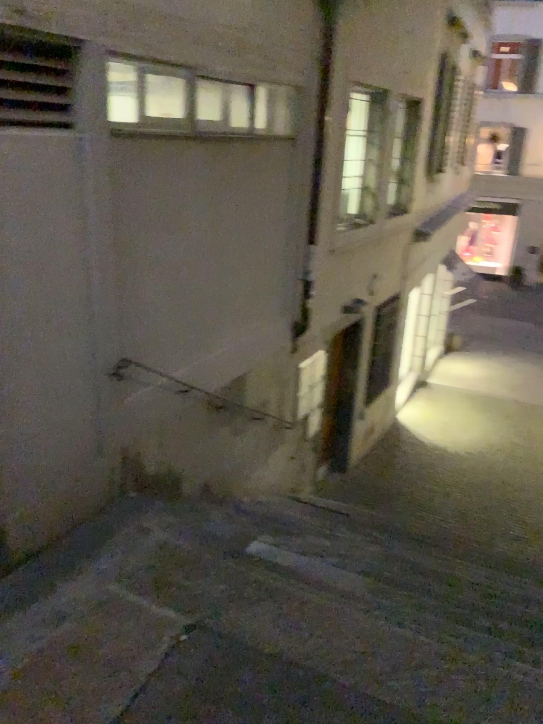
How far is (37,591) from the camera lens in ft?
9.12

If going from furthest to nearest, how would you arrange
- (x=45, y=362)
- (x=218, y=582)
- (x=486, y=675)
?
(x=45, y=362)
(x=218, y=582)
(x=486, y=675)

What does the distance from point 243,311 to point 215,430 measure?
0.90 meters

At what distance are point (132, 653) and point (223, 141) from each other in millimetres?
3027

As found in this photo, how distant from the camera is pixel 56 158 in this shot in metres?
2.66

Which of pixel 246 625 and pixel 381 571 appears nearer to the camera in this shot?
pixel 246 625

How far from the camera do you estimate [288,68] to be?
4273 millimetres

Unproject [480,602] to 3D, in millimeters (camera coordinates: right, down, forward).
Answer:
(993, 1173, 2842)

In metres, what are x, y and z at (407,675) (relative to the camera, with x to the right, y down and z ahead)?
(0.37, 0.88, 1.64)

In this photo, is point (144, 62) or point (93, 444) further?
point (93, 444)

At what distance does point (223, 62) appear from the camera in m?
3.53

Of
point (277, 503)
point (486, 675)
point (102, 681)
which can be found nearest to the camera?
point (102, 681)

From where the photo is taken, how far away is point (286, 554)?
285 cm

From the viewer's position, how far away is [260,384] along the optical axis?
4.89m

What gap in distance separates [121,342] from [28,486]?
89 cm

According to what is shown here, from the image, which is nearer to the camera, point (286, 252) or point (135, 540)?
point (135, 540)

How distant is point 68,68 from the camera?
266cm

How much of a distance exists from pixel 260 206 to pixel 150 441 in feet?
6.15

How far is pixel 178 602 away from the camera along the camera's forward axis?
1854 mm

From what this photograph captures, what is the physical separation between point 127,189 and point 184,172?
494 millimetres

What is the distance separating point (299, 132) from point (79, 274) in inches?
99.0

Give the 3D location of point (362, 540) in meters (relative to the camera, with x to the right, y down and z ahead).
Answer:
(0.61, 1.23, 3.99)

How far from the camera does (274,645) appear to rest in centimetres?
172
